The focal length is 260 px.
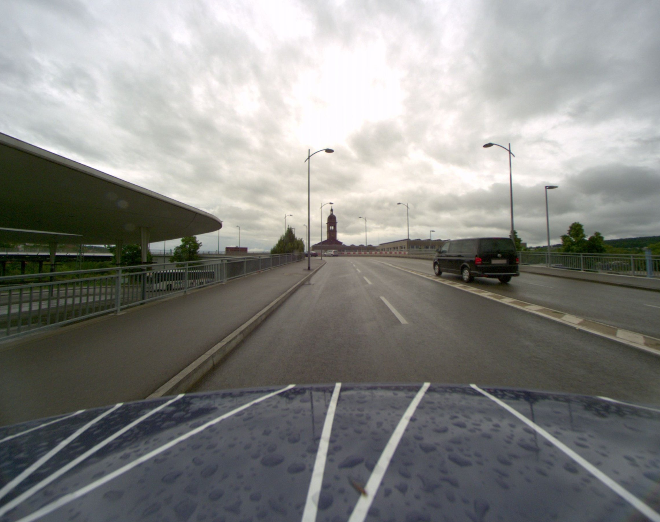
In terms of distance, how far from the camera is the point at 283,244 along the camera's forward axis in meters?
29.6

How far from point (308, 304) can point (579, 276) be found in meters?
14.2

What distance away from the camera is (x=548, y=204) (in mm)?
18223

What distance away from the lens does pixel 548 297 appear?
27.8 feet

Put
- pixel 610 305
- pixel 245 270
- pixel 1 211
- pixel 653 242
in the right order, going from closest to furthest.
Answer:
pixel 610 305
pixel 245 270
pixel 1 211
pixel 653 242

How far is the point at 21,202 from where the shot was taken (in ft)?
38.9

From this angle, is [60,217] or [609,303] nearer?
[609,303]

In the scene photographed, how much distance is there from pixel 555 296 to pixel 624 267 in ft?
24.5

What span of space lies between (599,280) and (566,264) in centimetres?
500

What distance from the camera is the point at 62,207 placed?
1294cm

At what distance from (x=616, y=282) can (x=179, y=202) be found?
22.5 m

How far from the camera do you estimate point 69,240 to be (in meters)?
32.5

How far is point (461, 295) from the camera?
8544mm

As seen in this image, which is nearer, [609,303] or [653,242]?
[609,303]

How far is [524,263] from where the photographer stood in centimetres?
911

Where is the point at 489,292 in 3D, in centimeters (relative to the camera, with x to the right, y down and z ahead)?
(577, 113, 929)

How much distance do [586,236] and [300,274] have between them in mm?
17178

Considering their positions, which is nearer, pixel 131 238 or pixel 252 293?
pixel 252 293

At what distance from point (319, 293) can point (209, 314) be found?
14.6 ft

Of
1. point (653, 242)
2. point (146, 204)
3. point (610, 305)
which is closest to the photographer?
point (610, 305)

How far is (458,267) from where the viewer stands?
38.7 ft

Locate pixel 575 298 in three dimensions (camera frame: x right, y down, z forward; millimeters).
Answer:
(7950, 1200, 8228)

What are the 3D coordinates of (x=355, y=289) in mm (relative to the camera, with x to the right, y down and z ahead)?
(1059, 1144, 10530)
